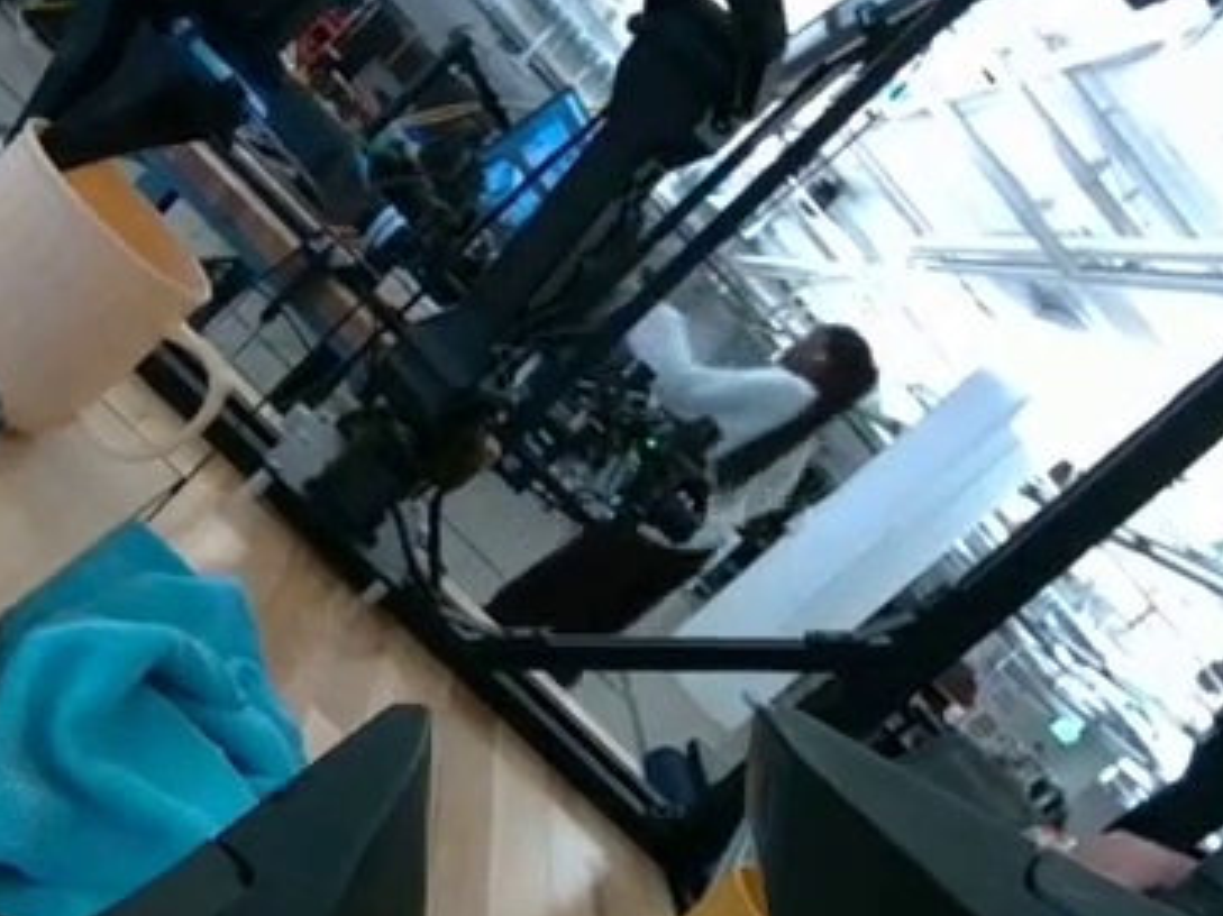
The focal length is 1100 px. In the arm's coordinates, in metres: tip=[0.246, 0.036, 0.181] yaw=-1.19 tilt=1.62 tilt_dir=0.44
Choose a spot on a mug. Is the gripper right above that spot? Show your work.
Mug: at (55, 281)
Spot straight below the gripper: below the picture
Error right in the picture ≈ -0.156 m
Error up in the picture ≈ 0.307 m
Picture right, in the arm's axes = (cos(yaw), sin(yaw)) = (cos(-1.19), sin(-1.19)) = (0.372, -0.928)
Picture up, in the arm's axes = (-sin(yaw), cos(yaw)) = (0.928, 0.372)
Move = error right * picture right + error up * picture up = -0.156 * (0.372, -0.928) + 0.307 * (0.928, 0.372) = (0.227, 0.259) m
Target = tip + move = (0.246, 0.036) + (0.227, 0.259) = (0.473, 0.295) m
Length of the move = sqrt(0.227^2 + 0.259^2) = 0.344 m
Lined up (within 0.02 m)? 0.344 >= 0.02, so no
